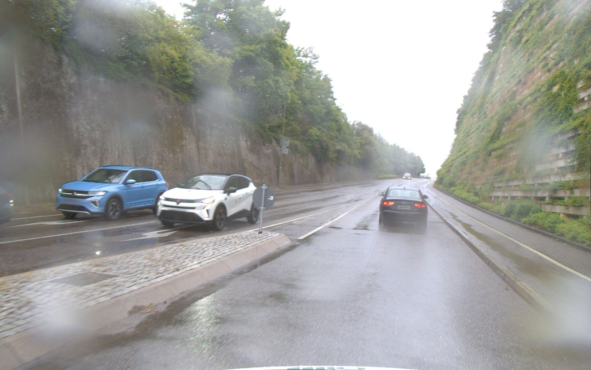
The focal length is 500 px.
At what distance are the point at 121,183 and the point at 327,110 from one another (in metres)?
42.0

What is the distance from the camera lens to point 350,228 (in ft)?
51.1

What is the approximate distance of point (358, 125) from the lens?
3096 inches

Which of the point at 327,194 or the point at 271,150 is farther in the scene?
the point at 271,150

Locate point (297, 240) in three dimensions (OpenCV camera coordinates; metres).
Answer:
(-0.07, 1.38, 12.34)

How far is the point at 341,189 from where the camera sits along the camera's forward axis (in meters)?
42.9

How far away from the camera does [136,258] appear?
26.6 ft

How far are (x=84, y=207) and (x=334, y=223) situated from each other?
26.2 feet

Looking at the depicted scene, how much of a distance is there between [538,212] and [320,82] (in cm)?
3760

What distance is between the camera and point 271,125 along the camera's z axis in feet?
141

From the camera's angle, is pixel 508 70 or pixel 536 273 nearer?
pixel 536 273

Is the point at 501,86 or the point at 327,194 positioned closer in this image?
the point at 327,194

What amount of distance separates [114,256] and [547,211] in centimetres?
1554

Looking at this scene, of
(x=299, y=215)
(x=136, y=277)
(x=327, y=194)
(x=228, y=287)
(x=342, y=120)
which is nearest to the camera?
(x=136, y=277)

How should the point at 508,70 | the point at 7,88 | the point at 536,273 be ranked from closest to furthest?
the point at 536,273 < the point at 7,88 < the point at 508,70

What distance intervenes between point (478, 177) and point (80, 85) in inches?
1226

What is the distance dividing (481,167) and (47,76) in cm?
3115

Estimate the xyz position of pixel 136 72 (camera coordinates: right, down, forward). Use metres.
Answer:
(-7.64, -4.86, 23.15)

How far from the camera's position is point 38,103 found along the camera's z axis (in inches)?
679

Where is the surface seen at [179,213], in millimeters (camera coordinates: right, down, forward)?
(-3328, 826, 13700)

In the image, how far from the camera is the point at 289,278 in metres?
7.77

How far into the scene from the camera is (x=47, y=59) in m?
17.9

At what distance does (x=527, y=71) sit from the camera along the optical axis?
3527 centimetres
